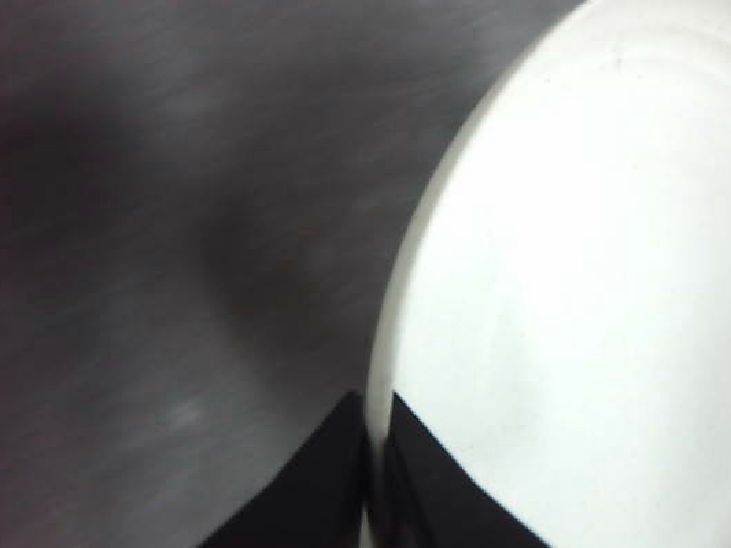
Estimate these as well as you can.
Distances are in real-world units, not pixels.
The distance separating point (504, 230) and point (472, 223) is roughly one centimetre.
Between point (504, 230) and point (727, 510), the one closer to the camera is point (504, 230).
The distance from the camera to point (291, 547) comes out to seven centimetres.
Comparing point (539, 0) and point (163, 44), the smaller distance from the camera belongs to point (163, 44).
